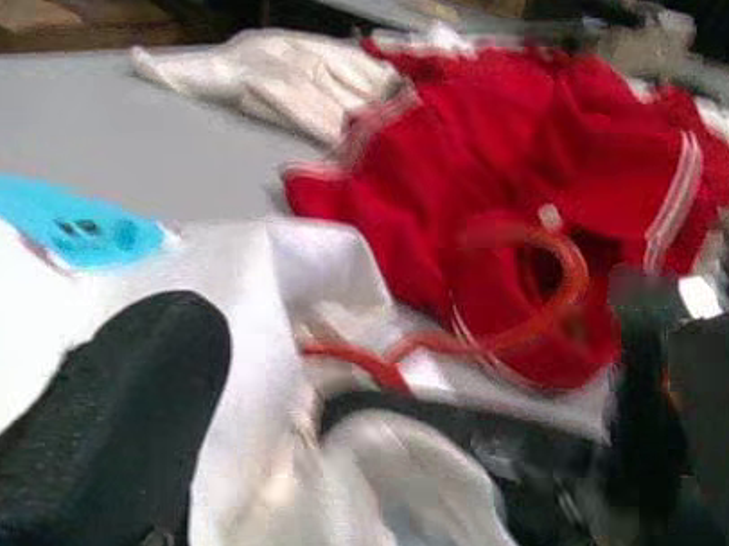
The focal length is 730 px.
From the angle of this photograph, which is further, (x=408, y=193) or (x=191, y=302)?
(x=408, y=193)

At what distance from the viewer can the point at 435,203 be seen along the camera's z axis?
492 mm

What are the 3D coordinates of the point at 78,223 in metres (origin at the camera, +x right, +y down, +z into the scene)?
(-0.124, -0.021, 0.318)

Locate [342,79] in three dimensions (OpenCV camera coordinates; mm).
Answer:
(-23, -208, 783)

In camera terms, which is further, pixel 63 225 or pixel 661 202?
pixel 661 202

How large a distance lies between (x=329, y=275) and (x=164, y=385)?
242mm

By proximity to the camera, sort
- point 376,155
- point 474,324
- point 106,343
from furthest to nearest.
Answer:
point 376,155
point 474,324
point 106,343

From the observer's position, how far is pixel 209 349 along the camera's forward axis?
9.7 centimetres

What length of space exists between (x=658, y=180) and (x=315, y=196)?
0.758 ft

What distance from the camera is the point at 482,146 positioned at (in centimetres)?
55.7

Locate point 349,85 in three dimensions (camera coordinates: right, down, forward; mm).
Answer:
(-15, -201, 777)

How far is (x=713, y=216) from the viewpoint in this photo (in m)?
0.492

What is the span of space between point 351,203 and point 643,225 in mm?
193

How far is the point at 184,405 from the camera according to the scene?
8.7 cm

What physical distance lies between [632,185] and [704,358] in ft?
1.212

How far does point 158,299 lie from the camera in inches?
3.76

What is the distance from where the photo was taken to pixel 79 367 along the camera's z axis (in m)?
0.075

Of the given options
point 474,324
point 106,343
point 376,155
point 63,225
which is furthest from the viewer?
point 376,155

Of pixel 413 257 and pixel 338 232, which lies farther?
pixel 413 257

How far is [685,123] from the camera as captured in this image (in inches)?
20.79

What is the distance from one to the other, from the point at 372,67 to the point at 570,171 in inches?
16.89

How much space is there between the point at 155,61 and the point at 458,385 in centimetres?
50.2

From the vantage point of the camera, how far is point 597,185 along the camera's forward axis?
0.435 metres
